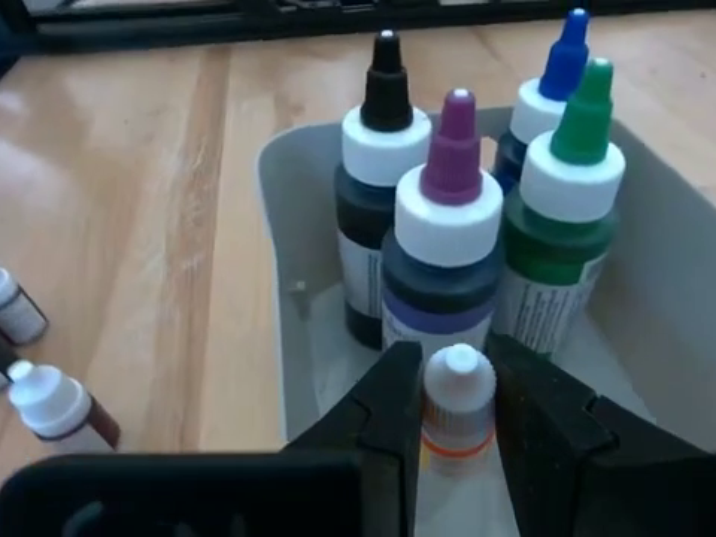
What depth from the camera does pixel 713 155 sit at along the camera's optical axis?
29.9 centimetres

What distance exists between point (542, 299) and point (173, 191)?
23.2 cm

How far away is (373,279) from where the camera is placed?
176 millimetres

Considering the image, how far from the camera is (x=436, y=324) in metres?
0.136

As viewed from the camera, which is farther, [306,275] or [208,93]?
[208,93]

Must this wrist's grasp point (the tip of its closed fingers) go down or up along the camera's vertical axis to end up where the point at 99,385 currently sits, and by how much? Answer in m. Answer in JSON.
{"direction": "down", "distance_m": 0.028}

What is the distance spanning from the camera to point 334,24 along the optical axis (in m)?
0.476

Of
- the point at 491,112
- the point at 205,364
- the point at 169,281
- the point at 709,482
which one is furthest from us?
the point at 169,281

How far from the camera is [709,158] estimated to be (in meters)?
0.297

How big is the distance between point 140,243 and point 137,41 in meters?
0.295

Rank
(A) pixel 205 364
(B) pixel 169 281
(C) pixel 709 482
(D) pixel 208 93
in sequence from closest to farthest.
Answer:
1. (C) pixel 709 482
2. (A) pixel 205 364
3. (B) pixel 169 281
4. (D) pixel 208 93

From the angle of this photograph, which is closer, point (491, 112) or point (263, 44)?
point (491, 112)

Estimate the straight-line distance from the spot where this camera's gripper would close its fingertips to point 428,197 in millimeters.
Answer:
39

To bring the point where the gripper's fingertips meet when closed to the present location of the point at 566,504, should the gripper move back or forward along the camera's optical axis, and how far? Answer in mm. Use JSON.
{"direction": "back", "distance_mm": 46}

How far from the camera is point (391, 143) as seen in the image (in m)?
0.144

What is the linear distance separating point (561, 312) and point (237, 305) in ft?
0.477

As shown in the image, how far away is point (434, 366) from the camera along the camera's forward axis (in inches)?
3.70

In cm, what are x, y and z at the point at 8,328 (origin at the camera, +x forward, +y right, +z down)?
(21.3, -14.3, 2.5)

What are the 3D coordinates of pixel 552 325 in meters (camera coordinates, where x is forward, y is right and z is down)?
(0.158, 0.066, 0.020)

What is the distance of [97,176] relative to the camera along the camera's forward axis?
317 millimetres

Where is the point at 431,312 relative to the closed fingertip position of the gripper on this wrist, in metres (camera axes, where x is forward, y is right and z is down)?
(0.026, -0.001, -0.007)

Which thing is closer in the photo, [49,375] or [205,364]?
[49,375]

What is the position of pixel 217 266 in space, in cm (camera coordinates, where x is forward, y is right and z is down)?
(25.1, -7.0, -0.1)

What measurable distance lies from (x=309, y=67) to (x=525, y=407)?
1.329 ft

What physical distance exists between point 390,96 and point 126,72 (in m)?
0.375

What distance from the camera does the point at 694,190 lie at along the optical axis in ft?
0.465
